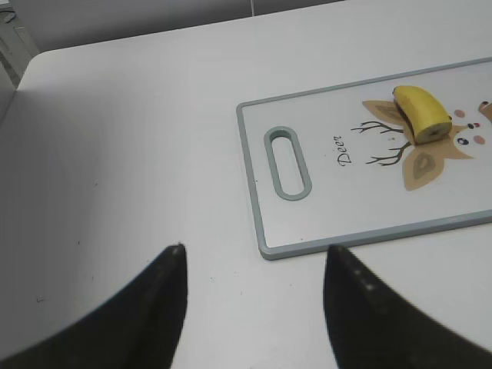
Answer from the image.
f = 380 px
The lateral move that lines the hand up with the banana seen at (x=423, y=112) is 0.182m to the right.
